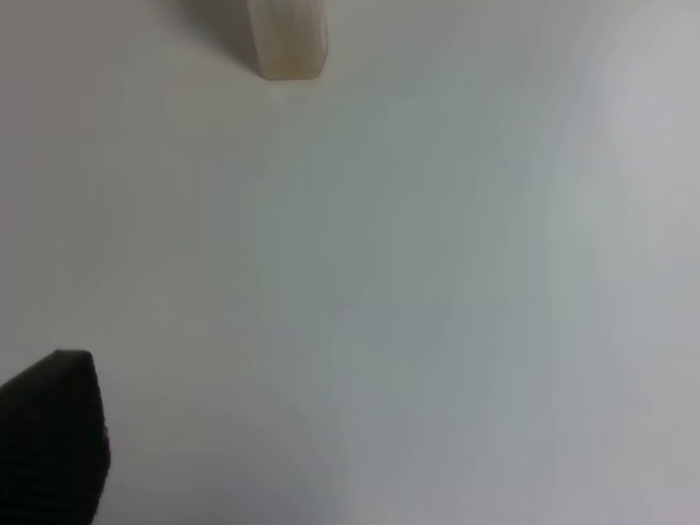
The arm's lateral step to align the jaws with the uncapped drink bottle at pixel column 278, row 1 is 7.8 centimetres to the left.
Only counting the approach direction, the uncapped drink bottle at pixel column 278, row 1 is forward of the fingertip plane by 36.5 centimetres.
